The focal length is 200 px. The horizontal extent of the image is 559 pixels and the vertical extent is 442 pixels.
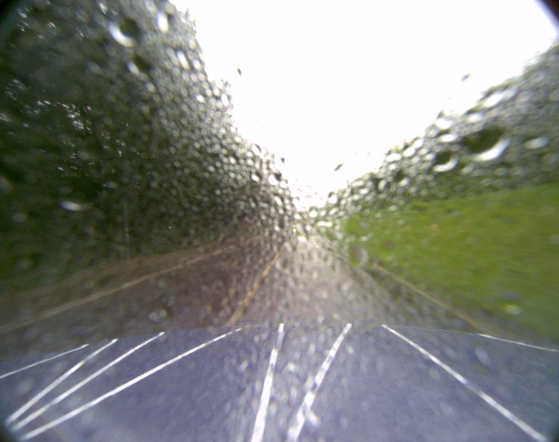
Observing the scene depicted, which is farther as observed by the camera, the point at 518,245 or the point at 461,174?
the point at 461,174

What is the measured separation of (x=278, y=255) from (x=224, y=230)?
36.1 feet

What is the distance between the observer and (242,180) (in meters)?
14.2

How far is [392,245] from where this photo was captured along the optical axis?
7.39m

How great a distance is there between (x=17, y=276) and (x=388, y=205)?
17.7 m

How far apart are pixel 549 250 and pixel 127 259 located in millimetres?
13176

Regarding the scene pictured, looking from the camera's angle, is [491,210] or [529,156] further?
[529,156]

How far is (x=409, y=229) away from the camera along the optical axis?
7526 millimetres

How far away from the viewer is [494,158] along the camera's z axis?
671 cm

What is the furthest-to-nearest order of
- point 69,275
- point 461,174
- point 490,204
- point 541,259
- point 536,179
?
point 461,174 > point 69,275 > point 536,179 > point 490,204 > point 541,259

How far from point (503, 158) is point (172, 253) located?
14838 mm

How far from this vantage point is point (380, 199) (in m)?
15.5

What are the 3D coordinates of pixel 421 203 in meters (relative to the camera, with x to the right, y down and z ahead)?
(7.62, -0.96, 10.65)

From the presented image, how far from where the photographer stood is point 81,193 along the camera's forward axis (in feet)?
20.3

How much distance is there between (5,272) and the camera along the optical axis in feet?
16.5

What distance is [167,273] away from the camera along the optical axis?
7112mm

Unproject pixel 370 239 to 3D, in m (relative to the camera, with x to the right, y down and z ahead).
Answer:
(4.20, 0.85, 9.12)

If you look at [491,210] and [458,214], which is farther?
[458,214]

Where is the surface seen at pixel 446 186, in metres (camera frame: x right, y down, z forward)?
(7.48, -1.56, 8.87)

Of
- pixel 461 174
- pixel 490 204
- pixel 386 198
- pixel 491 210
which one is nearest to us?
pixel 491 210

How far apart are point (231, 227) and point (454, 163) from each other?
17910mm

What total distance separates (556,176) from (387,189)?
31.8ft

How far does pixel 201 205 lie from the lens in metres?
13.0
